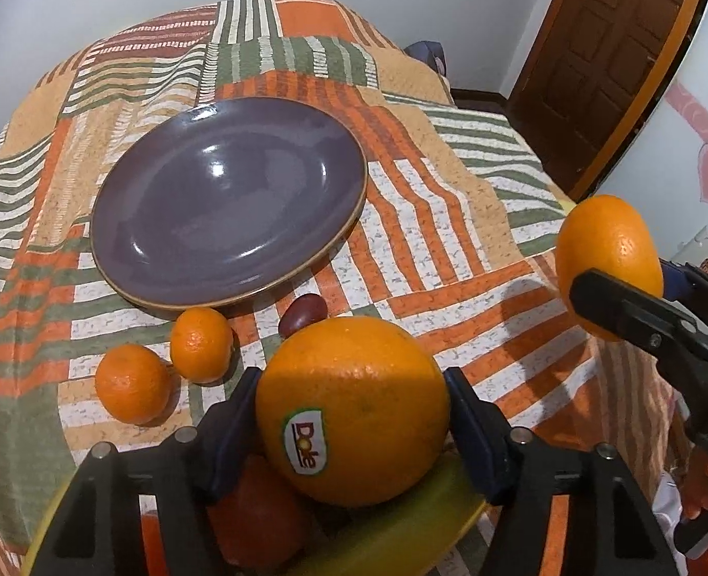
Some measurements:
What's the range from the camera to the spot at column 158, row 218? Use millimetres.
174 millimetres

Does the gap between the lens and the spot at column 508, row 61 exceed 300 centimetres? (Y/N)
N

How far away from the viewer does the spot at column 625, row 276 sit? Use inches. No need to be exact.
3 inches

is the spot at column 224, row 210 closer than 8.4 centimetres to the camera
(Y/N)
N

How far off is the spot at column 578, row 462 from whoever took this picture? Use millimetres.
60 millimetres

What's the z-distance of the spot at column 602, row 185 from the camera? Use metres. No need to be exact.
0.88 metres

